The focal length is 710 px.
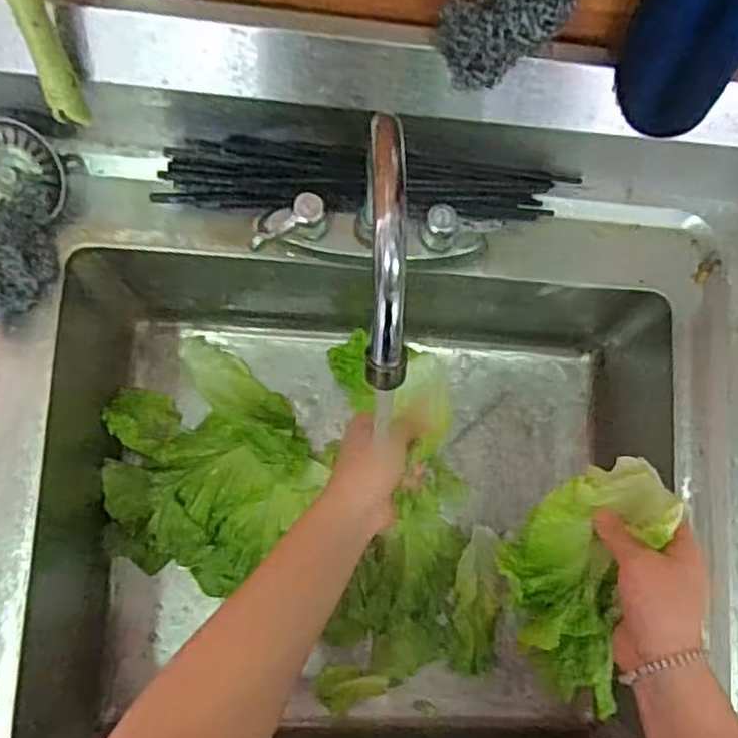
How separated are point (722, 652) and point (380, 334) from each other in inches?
15.14

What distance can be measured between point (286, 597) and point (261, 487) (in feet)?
0.86

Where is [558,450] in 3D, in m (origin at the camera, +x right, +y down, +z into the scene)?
(0.204, 0.088, 0.735)

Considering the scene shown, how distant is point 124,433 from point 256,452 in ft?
0.40

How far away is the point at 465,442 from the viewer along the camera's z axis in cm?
73.9

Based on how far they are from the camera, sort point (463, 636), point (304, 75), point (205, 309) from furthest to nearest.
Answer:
point (205, 309)
point (463, 636)
point (304, 75)

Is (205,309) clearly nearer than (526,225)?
No

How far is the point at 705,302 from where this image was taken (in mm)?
587

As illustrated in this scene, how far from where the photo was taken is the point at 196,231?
1.953 feet

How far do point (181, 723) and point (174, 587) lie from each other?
0.34 metres

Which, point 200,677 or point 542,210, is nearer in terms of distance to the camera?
point 200,677

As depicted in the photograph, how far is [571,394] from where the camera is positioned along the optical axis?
2.439ft

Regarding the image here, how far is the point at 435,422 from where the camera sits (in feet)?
1.81

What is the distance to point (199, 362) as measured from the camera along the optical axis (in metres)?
0.73

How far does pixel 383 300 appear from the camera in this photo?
1.194 feet

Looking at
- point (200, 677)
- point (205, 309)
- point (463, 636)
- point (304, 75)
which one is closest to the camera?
point (200, 677)

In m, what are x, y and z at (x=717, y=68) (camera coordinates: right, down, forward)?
(0.217, -0.184, 0.443)

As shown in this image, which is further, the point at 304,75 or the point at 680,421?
the point at 680,421

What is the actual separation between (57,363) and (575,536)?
40.8 cm

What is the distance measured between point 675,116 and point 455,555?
1.442 ft

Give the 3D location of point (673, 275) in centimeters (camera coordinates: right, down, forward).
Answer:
(26.1, -7.8, 59.4)

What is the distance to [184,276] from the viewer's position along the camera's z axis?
0.74 meters

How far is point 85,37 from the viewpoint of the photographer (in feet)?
1.67
